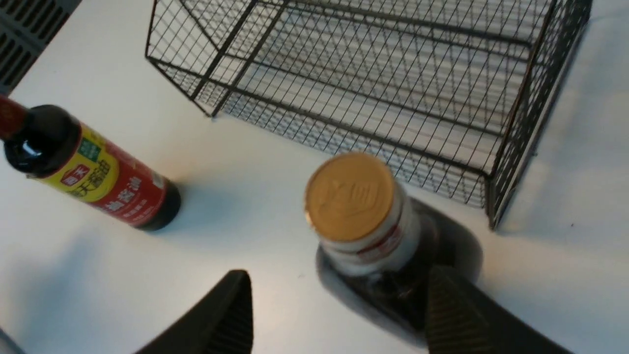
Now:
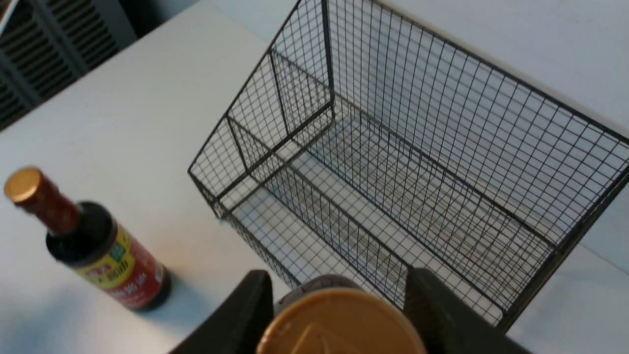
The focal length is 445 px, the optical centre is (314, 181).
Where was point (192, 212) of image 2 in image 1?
[182, 119]
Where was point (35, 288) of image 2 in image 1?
[50, 242]
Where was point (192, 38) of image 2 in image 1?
out of view
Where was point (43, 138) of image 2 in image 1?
hidden
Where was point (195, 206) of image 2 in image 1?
[183, 113]
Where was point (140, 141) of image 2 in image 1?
[112, 73]
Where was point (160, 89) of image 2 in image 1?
[118, 19]
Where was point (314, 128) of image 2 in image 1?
out of view
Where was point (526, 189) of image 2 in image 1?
out of view
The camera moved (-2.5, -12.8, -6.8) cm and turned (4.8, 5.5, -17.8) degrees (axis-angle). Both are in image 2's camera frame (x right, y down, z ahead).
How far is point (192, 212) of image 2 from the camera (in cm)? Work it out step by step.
Same point in image 1: (182, 119)
Lens distortion: small
Without the rotation = (182, 119) rotated by (-4.8, -5.5, 17.8) degrees = (157, 110)
Shift in y = 110 - 212 = -102 px
Pixels from centre = 110 - 181 = -71 px
Depth = (focal length * move down - pixels from centre * move ahead) / shift = (445 * (-12.8) - (-71) * (-6.8)) / (-102) = (-5696 - 482.8) / (-102) = -6178.8 / (-102) = 60.6 cm
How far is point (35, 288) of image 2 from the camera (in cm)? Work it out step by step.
Same point in image 1: (50, 242)
Lens distortion: small
Without the rotation = (50, 242) rotated by (-4.8, -5.5, 17.8) degrees = (-26, 188)
Shift in y = 188 - 288 = -100 px
Pixels from centre = 188 - 181 = 7 px
Depth = (focal length * move down - pixels from centre * move ahead) / shift = (445 * (-12.8) - 7 * (-6.8)) / (-100) = (-5696 - (-47.6)) / (-100) = -5648.4 / (-100) = 56.5 cm
